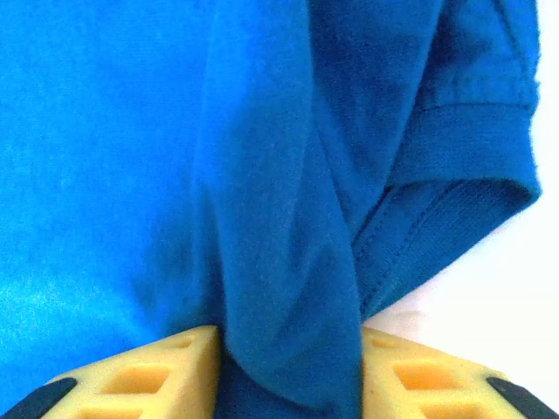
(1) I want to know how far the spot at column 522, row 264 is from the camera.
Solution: 8.6 centimeters.
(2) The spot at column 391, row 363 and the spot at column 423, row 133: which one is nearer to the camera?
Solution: The spot at column 391, row 363.
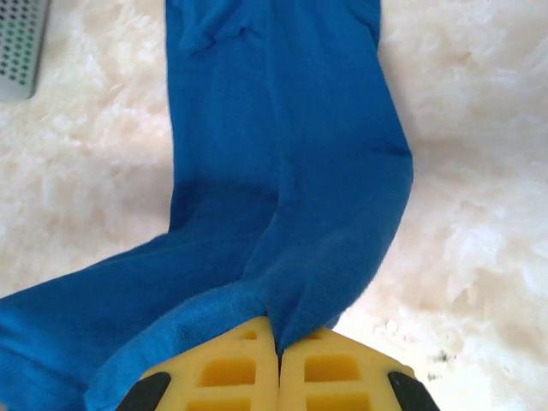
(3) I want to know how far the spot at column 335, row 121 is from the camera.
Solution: 27.5 centimeters.
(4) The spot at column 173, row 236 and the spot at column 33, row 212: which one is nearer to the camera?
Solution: The spot at column 173, row 236.
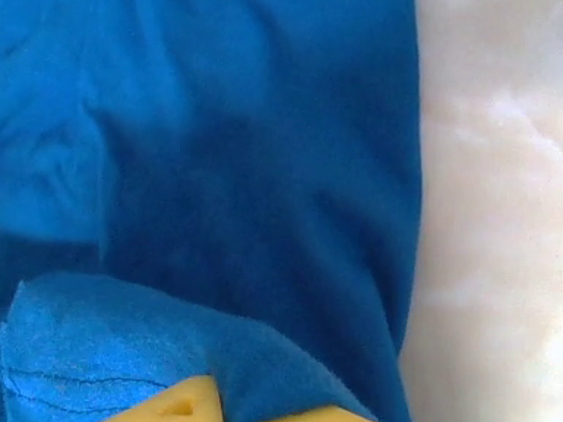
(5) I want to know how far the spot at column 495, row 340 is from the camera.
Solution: 17.0 centimeters.
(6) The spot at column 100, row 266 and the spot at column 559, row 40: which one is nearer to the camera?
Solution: The spot at column 559, row 40.
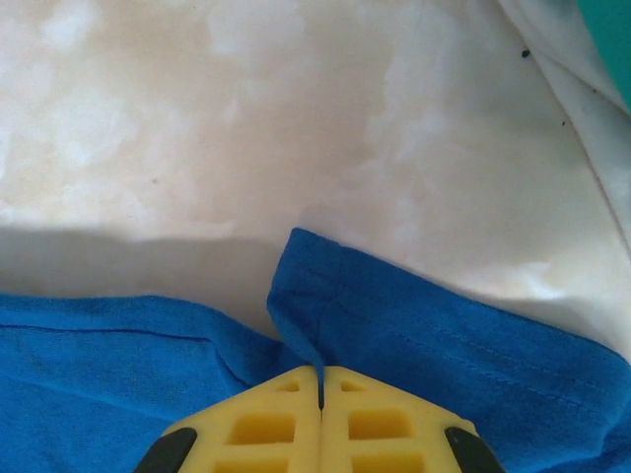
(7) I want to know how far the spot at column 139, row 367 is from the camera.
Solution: 11.9 centimeters.
